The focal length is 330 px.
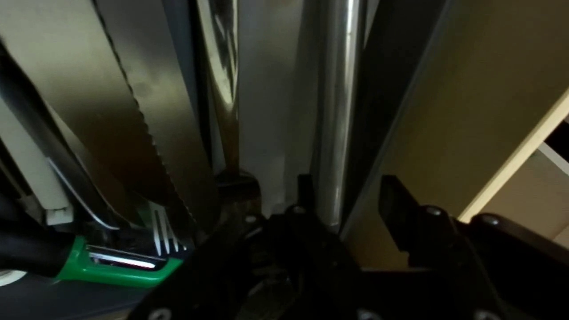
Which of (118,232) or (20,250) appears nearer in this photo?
(20,250)

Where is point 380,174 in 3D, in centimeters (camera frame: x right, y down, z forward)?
(6.8, 1.0, 23.6)

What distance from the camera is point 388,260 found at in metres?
0.24

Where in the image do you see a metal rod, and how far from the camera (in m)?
[342,111], 0.168 m

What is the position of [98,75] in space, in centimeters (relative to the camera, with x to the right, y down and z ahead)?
(-7.9, -3.6, 13.7)

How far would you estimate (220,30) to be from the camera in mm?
153

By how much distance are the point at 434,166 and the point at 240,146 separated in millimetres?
120

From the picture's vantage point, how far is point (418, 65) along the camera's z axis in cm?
16.1

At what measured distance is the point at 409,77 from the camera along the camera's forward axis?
0.548ft

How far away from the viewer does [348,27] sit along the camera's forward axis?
0.15 metres

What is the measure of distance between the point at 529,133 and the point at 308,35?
0.11 meters

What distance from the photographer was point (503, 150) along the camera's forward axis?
0.493 feet

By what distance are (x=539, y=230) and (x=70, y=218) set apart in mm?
691

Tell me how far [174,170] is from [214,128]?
34 mm

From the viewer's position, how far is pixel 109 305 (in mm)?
236

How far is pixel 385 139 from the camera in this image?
19.4 cm

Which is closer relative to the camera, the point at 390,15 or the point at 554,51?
the point at 554,51
